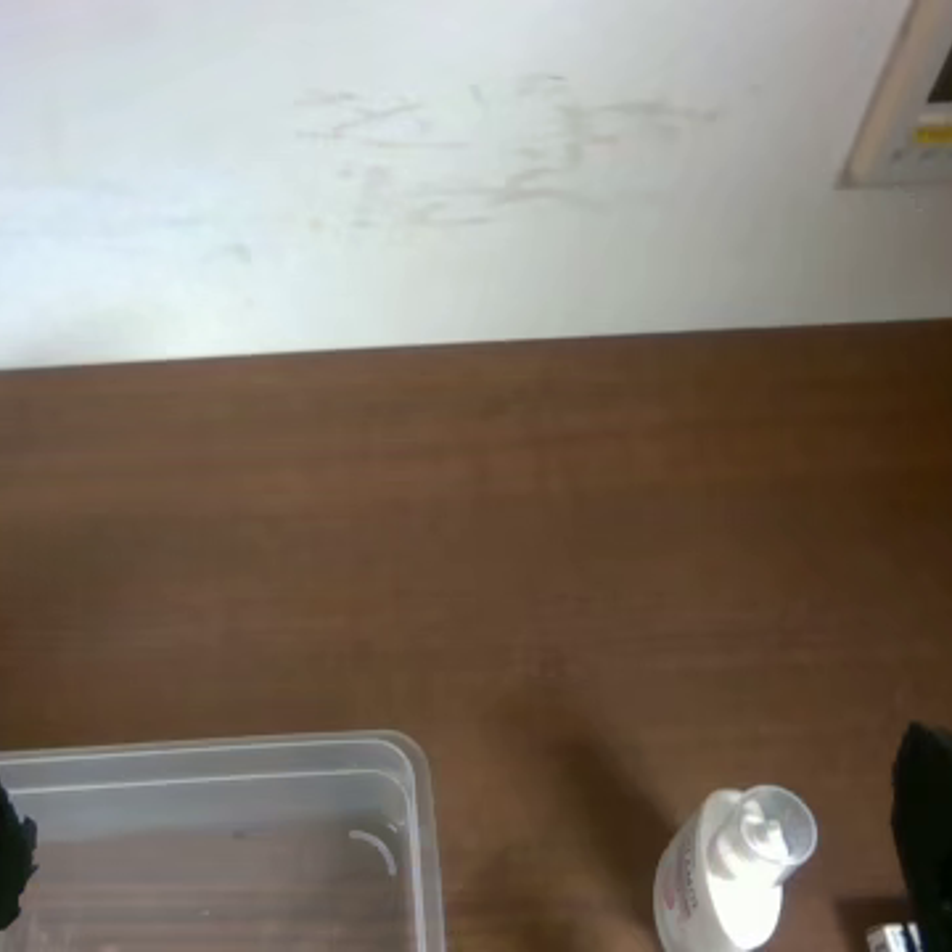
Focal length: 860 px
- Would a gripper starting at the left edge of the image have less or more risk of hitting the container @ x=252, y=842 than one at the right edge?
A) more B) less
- A)
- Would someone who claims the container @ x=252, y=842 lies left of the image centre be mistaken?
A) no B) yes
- A)
